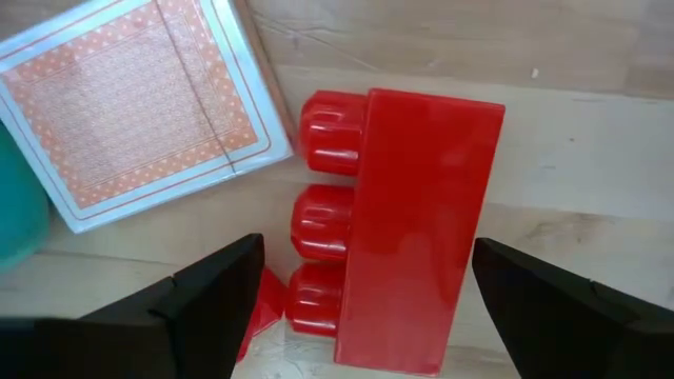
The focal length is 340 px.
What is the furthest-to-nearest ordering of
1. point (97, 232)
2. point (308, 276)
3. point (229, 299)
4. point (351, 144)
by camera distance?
1. point (97, 232)
2. point (308, 276)
3. point (351, 144)
4. point (229, 299)

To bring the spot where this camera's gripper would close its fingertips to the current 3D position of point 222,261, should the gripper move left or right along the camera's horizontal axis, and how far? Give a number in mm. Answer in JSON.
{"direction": "left", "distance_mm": 39}

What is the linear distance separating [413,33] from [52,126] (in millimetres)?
129

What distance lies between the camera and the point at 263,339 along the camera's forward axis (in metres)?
0.158

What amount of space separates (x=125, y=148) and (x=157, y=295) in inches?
2.90

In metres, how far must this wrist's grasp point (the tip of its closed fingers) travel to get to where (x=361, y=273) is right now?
0.009

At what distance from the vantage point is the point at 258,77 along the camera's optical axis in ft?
0.354

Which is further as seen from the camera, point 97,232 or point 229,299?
point 97,232

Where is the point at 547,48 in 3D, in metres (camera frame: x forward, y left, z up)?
(0.115, -0.071, 0.048)

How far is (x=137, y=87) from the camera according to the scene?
111mm

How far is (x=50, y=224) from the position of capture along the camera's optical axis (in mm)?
148

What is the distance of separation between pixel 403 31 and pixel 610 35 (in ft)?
0.222

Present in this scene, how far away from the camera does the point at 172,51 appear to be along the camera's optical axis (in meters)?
0.107

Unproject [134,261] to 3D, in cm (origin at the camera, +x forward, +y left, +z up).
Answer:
(15.0, 9.0, -3.2)

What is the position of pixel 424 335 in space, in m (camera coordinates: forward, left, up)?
(0.115, -0.029, -0.049)

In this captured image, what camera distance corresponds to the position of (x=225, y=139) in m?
0.114

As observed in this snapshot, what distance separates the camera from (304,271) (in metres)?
0.127

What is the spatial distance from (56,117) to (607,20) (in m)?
0.188

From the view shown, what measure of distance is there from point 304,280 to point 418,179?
0.056 meters

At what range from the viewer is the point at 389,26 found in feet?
0.381

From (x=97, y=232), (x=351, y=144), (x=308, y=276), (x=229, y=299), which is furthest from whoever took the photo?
(x=97, y=232)

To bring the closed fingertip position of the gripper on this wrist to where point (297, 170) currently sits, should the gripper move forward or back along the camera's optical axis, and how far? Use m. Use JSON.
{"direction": "forward", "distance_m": 0.024}

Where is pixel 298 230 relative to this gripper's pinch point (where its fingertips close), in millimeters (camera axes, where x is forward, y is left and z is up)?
(5, 24, 5)

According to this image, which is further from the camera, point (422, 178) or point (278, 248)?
point (278, 248)

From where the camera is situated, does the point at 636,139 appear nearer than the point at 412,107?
No

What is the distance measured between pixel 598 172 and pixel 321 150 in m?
0.104

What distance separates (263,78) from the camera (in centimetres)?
11.0
